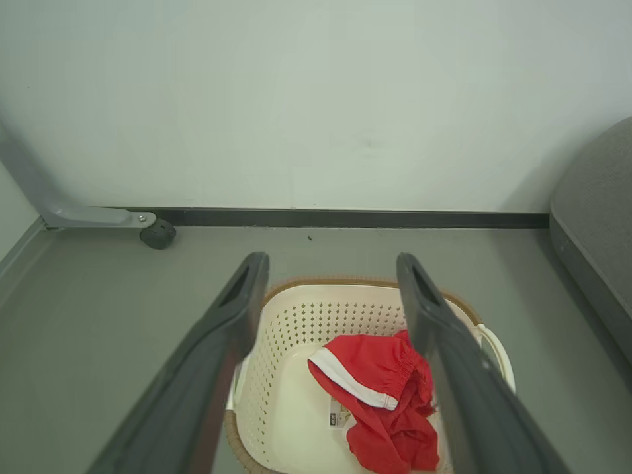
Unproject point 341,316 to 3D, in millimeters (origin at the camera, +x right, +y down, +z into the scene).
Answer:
(40, 121, 480)

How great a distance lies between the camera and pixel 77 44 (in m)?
0.475

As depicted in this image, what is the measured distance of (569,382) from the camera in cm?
48.8

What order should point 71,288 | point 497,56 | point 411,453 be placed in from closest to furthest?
point 411,453, point 497,56, point 71,288

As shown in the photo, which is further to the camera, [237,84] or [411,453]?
[237,84]

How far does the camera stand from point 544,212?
2.345 ft

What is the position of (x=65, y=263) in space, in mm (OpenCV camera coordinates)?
(-489, 52, 631)

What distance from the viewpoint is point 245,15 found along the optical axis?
459 millimetres

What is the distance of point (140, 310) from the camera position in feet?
1.849

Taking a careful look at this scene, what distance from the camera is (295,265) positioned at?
647 millimetres

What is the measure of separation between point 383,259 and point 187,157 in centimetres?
43.1

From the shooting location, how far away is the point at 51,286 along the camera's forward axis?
0.593 metres

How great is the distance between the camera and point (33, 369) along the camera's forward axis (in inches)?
19.04

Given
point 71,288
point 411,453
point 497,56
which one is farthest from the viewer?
point 71,288

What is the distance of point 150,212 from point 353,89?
477mm

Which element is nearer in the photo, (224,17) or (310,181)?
(224,17)

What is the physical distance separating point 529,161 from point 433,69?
0.291 metres

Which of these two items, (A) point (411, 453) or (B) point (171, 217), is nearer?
(A) point (411, 453)

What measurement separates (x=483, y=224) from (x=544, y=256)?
0.483 ft

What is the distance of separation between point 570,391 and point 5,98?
40.86 inches

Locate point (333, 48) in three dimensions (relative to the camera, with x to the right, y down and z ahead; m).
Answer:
(0.029, -0.284, 0.489)

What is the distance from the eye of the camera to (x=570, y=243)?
1.866 feet

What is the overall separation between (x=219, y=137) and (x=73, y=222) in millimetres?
323
